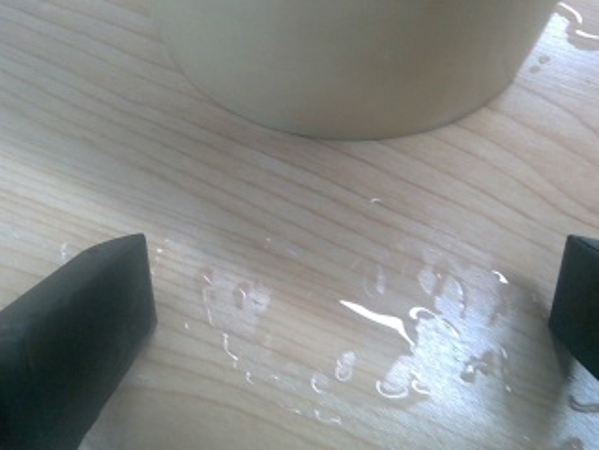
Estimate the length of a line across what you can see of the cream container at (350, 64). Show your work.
Actual size ≈ 10.7 cm
Edge pixels: (182, 70), (517, 70)
Size in pixels = 517 - 182 = 335 px
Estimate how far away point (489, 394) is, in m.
0.096
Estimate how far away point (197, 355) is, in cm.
10.0
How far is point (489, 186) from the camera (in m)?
0.121
